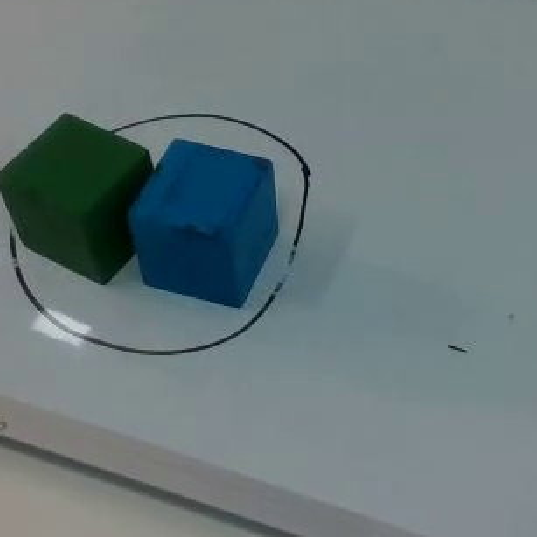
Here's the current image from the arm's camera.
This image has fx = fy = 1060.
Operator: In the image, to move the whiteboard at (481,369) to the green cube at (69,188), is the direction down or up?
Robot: Up.
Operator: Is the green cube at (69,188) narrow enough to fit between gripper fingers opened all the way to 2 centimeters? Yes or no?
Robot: No.
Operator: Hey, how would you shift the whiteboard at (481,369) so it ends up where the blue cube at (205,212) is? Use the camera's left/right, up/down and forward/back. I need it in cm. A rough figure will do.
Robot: 12 centimeters to the left, 7 centimeters up and 1 centimeter back.
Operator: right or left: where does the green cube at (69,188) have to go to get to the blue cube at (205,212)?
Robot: Right.
